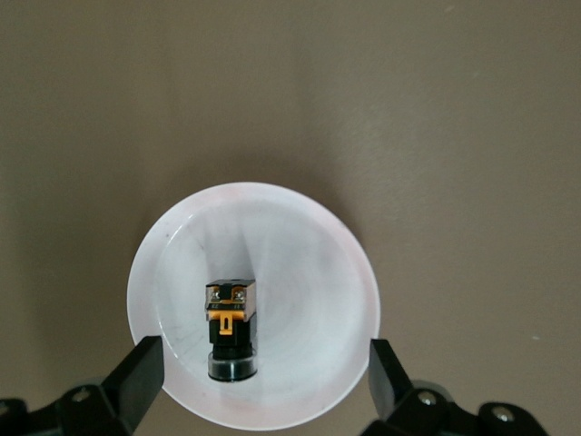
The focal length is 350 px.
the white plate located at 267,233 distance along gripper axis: 9.9 cm
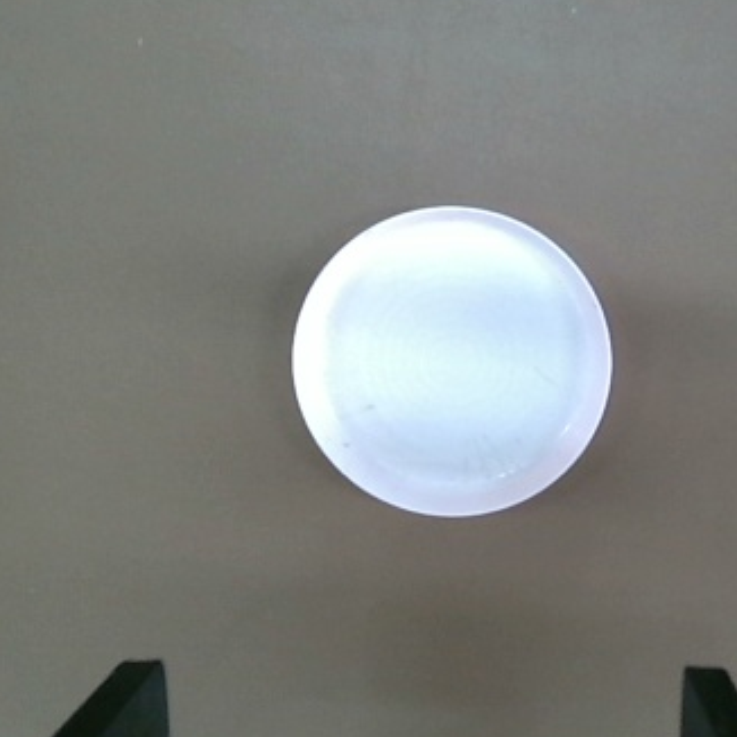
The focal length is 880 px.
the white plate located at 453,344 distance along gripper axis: 36.1 cm
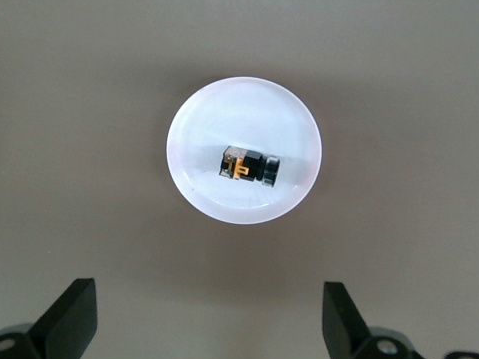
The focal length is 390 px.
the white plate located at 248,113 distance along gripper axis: 30.6 cm
